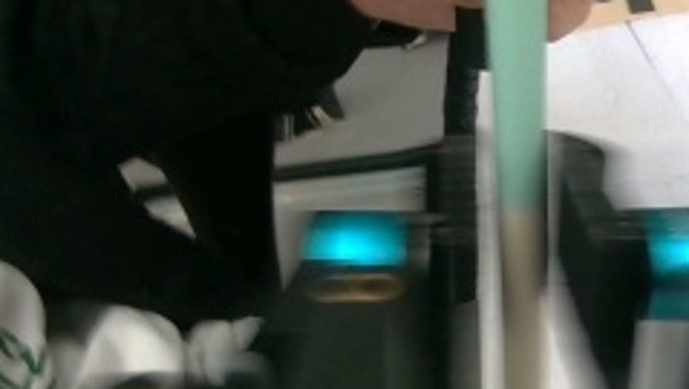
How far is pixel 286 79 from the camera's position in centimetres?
32.3

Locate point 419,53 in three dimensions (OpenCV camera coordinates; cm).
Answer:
(24.7, -46.2, 201.7)

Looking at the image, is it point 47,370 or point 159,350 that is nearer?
point 47,370

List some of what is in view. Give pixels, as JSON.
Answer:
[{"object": "utensil", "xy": [511, 36]}]

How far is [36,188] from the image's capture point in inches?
13.53

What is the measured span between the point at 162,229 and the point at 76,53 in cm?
11.4

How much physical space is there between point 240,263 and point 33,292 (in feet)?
0.613

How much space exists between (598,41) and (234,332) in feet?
1.059

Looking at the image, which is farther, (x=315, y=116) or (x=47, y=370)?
(x=315, y=116)

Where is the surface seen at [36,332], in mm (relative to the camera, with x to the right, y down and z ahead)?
(-133, 60, 303)

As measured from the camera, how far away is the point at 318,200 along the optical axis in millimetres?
1457

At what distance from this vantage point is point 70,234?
1.135 feet

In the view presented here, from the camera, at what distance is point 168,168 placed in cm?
45.5

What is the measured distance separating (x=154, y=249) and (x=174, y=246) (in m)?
0.019

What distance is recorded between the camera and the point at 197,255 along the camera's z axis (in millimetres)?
422

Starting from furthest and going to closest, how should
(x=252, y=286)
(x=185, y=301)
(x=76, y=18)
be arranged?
(x=252, y=286) → (x=185, y=301) → (x=76, y=18)

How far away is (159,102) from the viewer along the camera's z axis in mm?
354

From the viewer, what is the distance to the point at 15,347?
0.950ft
